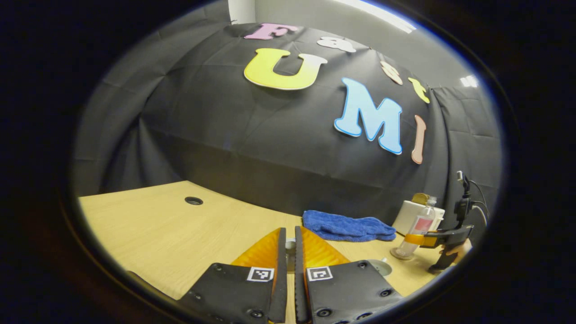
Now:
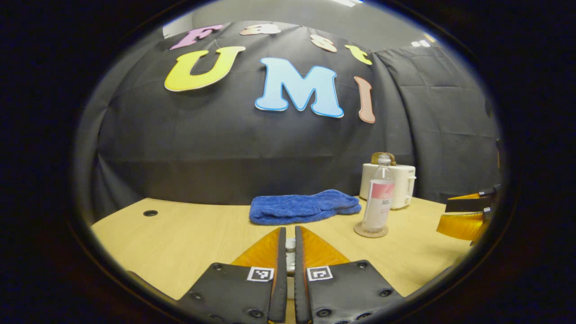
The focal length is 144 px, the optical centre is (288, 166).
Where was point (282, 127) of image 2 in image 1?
[351, 151]
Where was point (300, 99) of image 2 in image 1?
[371, 129]
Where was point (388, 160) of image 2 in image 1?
[434, 202]
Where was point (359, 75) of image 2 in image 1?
[418, 114]
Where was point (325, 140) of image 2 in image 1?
[381, 172]
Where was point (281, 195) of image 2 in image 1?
[329, 213]
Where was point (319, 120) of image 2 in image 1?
[381, 153]
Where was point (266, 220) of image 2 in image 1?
[322, 234]
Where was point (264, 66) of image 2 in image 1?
[344, 87]
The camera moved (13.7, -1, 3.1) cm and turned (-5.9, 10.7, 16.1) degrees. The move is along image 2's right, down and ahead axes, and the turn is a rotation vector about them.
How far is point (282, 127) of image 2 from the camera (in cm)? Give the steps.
Match in image 1: (351, 151)
Lens distortion: too large to triangulate
Depth ≈ 51.4 cm
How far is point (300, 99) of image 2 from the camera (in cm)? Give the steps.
Match in image 1: (371, 129)
Lens distortion: too large to triangulate
Depth ≈ 52.2 cm
